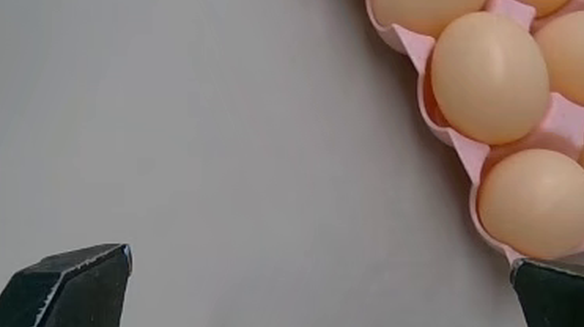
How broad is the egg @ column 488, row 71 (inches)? 1.5 inches
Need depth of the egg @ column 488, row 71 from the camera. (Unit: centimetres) 21.4 centimetres
